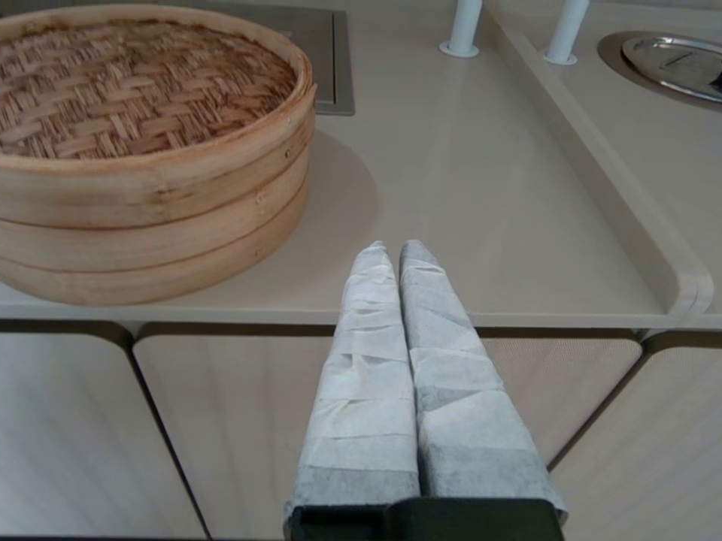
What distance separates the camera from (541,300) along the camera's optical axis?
0.38m

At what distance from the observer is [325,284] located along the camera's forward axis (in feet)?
1.21

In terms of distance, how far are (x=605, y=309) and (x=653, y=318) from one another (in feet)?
0.13

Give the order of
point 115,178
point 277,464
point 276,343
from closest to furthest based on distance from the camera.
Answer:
point 115,178, point 276,343, point 277,464

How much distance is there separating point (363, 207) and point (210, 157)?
0.17 meters

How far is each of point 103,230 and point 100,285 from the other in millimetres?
49

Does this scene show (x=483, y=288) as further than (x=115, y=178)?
Yes

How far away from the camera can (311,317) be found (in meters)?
0.35

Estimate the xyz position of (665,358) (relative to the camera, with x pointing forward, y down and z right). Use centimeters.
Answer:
(41.7, 7.5, 26.1)

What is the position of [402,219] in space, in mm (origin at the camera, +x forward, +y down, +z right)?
(424, -45, 36)

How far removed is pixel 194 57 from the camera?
0.37 m

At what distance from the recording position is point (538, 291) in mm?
382

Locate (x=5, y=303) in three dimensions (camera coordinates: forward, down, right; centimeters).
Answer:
(32.8, 2.3, -24.4)

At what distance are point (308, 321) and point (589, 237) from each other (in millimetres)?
258

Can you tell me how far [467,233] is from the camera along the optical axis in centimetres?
41.9

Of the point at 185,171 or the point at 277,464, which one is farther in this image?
the point at 277,464

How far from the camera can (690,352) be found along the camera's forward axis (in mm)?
414

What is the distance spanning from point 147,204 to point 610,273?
1.160 feet

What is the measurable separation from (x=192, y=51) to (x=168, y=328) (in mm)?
218

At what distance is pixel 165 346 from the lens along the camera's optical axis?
36.7 cm

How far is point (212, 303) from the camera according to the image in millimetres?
347

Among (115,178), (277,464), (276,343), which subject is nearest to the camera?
(115,178)

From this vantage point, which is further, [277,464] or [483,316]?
[277,464]
